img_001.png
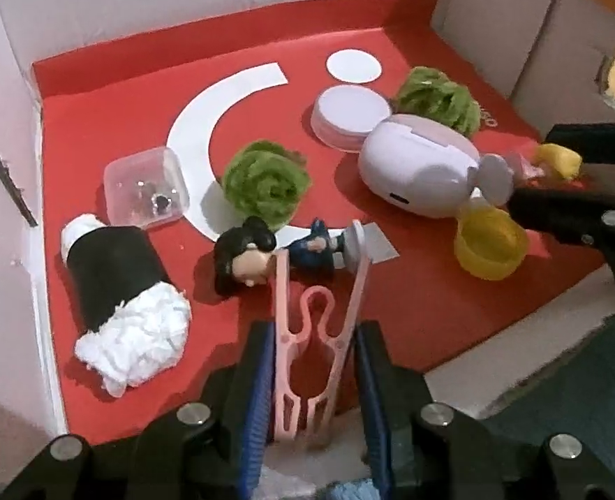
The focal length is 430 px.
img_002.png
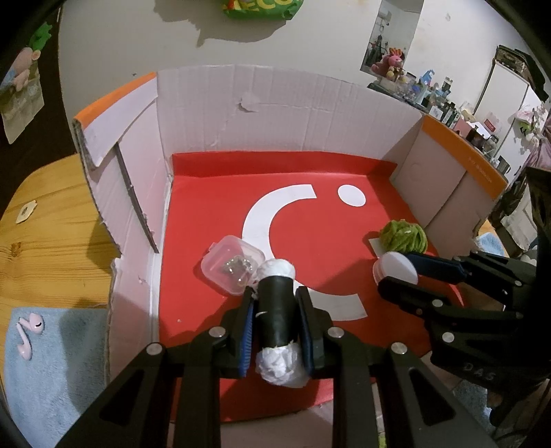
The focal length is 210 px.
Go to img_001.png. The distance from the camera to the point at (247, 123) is 204 mm.
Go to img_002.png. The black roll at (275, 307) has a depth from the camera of 100 mm.
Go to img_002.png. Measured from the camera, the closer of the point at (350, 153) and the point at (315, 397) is the point at (315, 397).
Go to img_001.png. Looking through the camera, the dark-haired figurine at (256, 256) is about 142 mm away.
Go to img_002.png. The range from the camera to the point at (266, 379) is 84 mm.
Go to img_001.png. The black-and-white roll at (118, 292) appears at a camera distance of 128 mm.
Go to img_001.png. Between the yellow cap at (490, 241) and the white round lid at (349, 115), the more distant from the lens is the white round lid.
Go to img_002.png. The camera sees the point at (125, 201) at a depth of 94 mm.
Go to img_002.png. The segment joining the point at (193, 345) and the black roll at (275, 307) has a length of 44 mm.
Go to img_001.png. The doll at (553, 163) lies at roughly 154 mm from the camera.
